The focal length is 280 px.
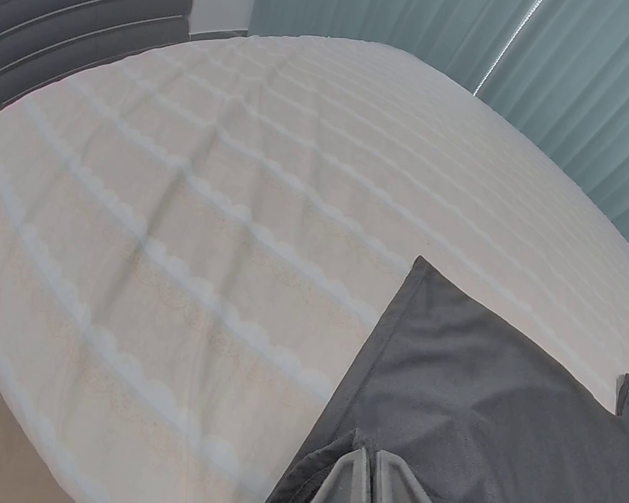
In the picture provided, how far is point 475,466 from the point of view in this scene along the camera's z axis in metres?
0.156

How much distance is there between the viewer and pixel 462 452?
0.163m

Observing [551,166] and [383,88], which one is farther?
[551,166]

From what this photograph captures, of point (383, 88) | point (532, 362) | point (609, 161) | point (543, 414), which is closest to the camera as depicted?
point (543, 414)

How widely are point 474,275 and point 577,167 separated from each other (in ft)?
4.627

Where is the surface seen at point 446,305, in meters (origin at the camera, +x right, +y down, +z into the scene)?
(0.130, 0.050, 0.256)

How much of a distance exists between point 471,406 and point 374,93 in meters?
0.616

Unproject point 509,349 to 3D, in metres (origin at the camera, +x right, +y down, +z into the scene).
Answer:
(0.202, 0.097, 0.239)

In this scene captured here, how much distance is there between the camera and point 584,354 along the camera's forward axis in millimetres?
275

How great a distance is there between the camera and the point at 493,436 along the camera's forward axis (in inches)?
6.76

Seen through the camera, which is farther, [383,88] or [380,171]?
[383,88]

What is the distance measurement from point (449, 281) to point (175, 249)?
0.261 m

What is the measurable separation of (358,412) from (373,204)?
0.233 metres

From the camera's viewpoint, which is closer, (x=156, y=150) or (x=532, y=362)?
(x=532, y=362)

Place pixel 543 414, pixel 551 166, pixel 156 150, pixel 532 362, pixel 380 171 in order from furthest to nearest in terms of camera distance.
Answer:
pixel 551 166
pixel 380 171
pixel 156 150
pixel 532 362
pixel 543 414

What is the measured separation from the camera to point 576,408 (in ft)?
0.655

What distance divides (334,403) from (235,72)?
1.767 feet

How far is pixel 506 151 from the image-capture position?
0.661m

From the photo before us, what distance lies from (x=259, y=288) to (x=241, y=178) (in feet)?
0.435

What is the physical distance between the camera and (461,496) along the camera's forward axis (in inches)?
5.55

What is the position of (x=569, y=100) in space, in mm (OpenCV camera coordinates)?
(1117, -790, 945)

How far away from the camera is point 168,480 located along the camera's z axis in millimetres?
130

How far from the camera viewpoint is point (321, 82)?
21.01 inches
